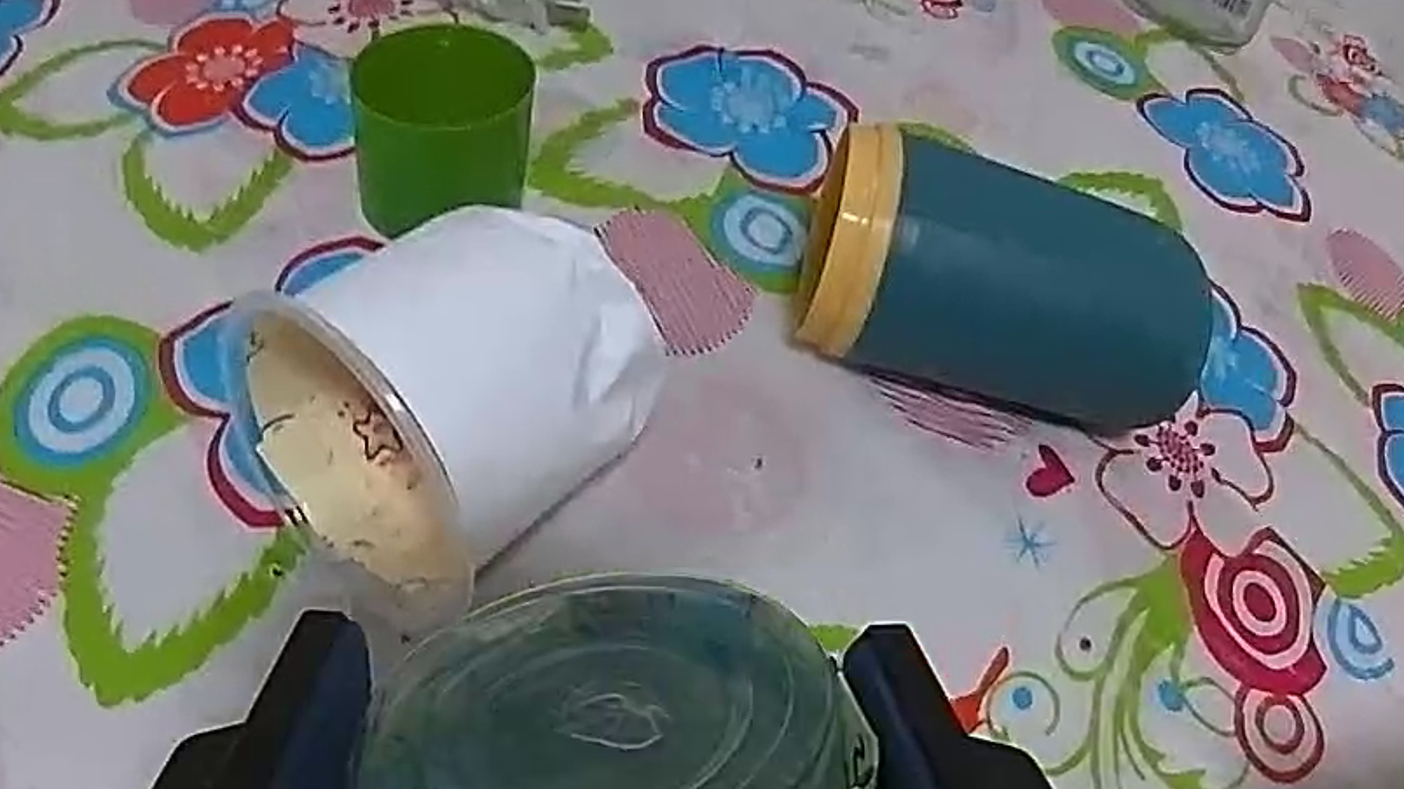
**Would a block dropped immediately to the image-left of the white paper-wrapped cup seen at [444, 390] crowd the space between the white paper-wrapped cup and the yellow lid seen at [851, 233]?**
no

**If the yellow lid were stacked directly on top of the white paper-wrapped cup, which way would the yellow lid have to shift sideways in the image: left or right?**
left

